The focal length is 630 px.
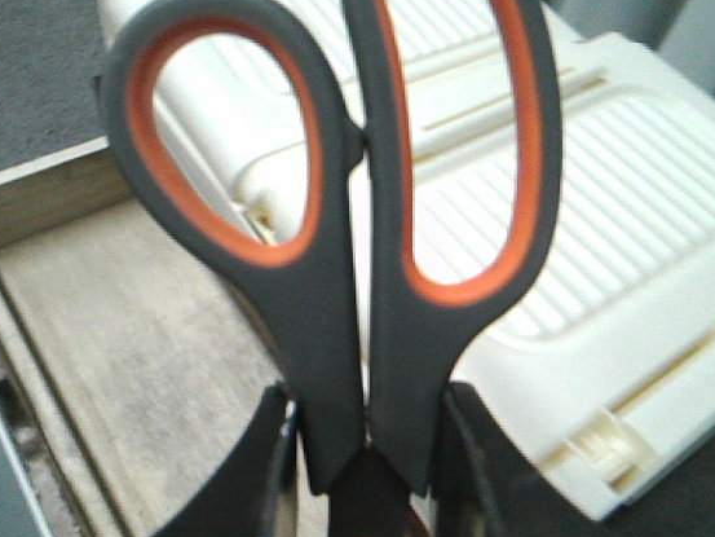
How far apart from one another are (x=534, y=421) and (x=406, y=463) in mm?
102

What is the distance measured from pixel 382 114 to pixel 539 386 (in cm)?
14.1

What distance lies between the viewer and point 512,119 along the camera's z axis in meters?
0.305

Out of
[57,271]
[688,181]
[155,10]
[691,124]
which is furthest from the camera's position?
[57,271]

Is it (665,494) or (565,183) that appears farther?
(665,494)

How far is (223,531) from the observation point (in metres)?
0.073

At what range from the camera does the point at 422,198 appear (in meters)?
0.272

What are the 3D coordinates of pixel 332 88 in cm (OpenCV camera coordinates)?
(-0.4, -3.0, 10.7)

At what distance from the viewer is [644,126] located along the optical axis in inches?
12.77

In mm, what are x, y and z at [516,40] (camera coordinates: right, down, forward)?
(27, -39, 108)

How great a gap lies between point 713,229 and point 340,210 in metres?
0.235

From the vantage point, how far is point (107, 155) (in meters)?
0.383

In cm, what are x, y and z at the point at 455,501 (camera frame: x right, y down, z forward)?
(1.3, 3.1, 8.6)

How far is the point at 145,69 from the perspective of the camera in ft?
0.357

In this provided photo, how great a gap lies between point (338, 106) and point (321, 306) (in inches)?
1.44

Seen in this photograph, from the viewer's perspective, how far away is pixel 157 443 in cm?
33.2

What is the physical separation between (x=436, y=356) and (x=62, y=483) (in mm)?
224

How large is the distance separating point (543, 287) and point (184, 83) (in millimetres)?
193

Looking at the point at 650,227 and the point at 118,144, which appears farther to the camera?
the point at 650,227

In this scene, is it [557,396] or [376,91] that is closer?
[376,91]

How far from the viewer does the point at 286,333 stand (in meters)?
0.120

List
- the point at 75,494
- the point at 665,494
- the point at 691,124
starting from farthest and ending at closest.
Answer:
the point at 665,494, the point at 691,124, the point at 75,494

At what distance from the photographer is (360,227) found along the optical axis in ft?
0.840
